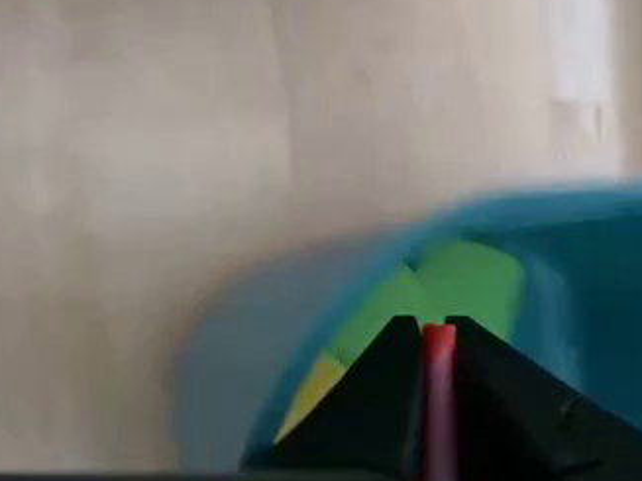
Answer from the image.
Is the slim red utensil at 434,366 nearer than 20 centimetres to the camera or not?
yes
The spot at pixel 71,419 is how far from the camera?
13.1 centimetres
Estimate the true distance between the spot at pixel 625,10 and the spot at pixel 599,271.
11.0 centimetres
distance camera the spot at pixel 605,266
17.1 centimetres
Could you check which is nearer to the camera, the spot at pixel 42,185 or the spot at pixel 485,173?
the spot at pixel 42,185
